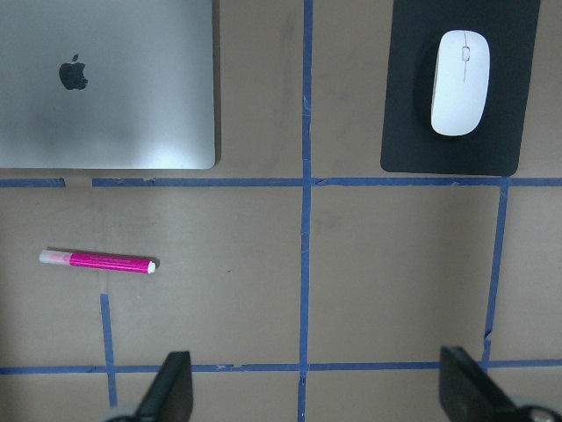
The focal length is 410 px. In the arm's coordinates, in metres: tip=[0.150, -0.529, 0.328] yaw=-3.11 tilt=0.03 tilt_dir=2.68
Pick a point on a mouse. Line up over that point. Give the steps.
Mouse: pixel (459, 81)
Spot straight below the gripper: (286, 224)
Offset right in the image ~ 0.192 m
Offset up in the image ~ 0.158 m
Image right, in the arm's axes = (cos(yaw), sin(yaw)) = (cos(-3.11), sin(-3.11)) = (-1.000, -0.032)
Image up, in the arm's axes = (-sin(yaw), cos(yaw)) = (0.032, -1.000)
Move = offset right * image right + offset up * image up = 0.192 * (-1.000, -0.032) + 0.158 * (0.032, -1.000) = (-0.187, -0.164) m
Target = tip + move = (0.150, -0.529) + (-0.187, -0.164) = (-0.037, -0.693) m
Distance to move = sqrt((-0.187)**2 + (-0.164)**2) = 0.249 m
Lined up before the move (within 0.02 m)? 0.249 >= 0.02, so no
